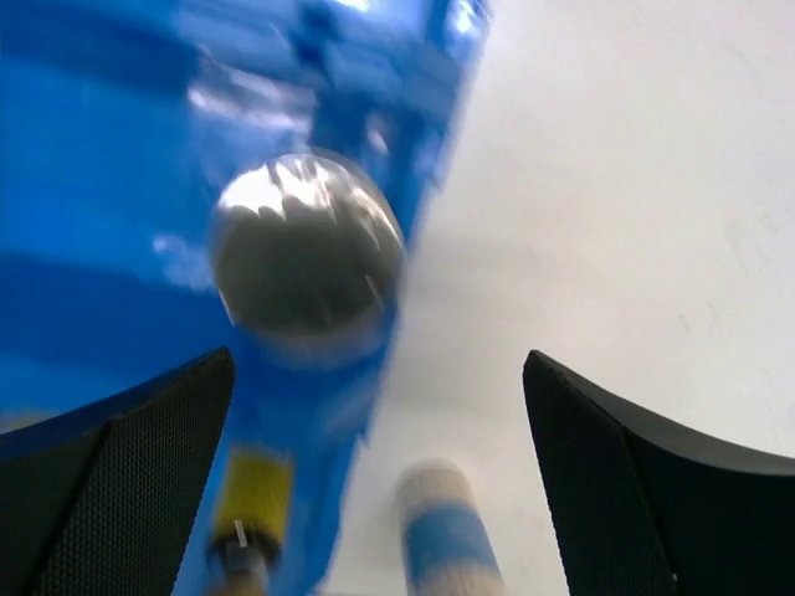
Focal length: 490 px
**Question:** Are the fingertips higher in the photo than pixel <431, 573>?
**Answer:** yes

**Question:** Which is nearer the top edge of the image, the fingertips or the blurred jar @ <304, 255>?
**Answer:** the blurred jar @ <304, 255>

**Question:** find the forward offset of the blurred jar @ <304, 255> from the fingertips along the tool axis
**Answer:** 2.2 cm

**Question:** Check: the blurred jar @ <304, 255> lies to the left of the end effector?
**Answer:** yes

